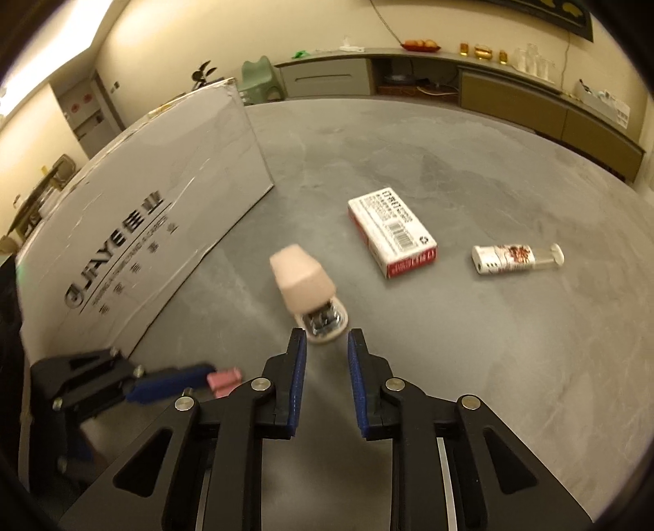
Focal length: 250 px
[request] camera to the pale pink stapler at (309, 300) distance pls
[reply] Around 4.7 in.
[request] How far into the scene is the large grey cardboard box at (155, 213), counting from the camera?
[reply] Around 5.8 in.
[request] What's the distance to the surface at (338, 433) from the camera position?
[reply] Around 4.3 in.
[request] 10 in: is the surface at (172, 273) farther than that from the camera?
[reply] No.
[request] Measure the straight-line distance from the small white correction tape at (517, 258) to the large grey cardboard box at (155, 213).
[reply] Around 9.9 in.
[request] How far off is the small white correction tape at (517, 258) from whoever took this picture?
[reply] Around 5.2 in.
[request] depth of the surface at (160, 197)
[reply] Around 5.8 in.
